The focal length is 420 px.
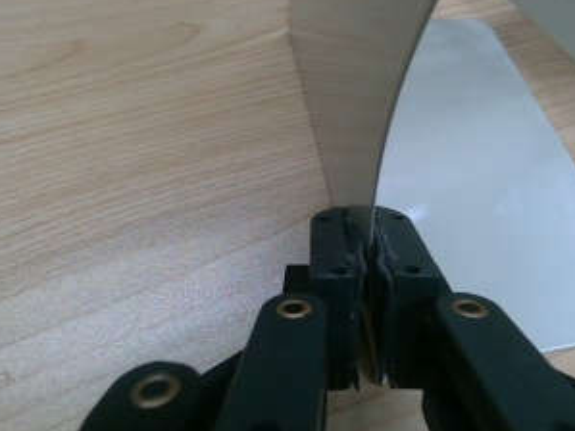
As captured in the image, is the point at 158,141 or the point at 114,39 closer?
the point at 158,141

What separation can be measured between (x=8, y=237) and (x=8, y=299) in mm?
18

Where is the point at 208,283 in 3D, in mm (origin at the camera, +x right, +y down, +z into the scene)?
(-20, 18, 110)

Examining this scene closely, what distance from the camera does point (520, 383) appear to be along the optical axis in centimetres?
5.1

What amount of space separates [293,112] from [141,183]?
0.055 meters

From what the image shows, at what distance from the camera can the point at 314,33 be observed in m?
0.114

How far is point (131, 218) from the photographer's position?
4.70 inches

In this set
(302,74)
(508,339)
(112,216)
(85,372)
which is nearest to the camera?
(508,339)

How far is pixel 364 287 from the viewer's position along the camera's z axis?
0.088m

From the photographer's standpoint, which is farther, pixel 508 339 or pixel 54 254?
pixel 54 254

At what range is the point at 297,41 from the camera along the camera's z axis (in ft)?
0.498

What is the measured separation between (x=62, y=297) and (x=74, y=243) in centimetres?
1.5

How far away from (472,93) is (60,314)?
0.150 metres

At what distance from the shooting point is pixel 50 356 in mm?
99

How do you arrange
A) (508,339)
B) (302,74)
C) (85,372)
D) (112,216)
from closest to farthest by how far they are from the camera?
(508,339) → (85,372) → (112,216) → (302,74)

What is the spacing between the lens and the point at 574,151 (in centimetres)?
13.9

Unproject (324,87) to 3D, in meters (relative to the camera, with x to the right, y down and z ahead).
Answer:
(0.010, -0.033, 0.106)

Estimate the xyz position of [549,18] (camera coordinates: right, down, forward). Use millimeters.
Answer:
(84, -64, 128)

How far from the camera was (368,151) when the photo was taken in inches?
3.16

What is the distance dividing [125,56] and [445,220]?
0.125m

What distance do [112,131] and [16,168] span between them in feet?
0.094

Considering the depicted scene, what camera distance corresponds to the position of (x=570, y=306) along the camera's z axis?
0.108 metres

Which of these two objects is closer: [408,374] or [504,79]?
[408,374]
